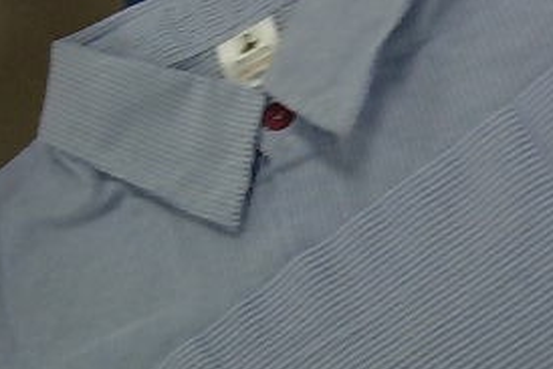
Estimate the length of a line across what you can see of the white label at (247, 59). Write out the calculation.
Physical span ≈ 2.5 cm
Edge pixels: (223, 73), (277, 42)
Apparent span = sqrt((277 - 223)^2 + (73 - 42)^2) = 62 px
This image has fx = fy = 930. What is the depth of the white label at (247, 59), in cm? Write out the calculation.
Depth = focal length * physical span / apparent span = 930 * 2.5 / 62 = 37.5 cm
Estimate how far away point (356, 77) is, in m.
0.331
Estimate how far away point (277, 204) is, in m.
0.348
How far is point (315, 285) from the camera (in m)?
0.335
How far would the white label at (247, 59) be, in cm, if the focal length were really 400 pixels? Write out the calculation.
Depth = focal length * physical span / apparent span = 400 * 2.5 / 62 = 16.1 cm
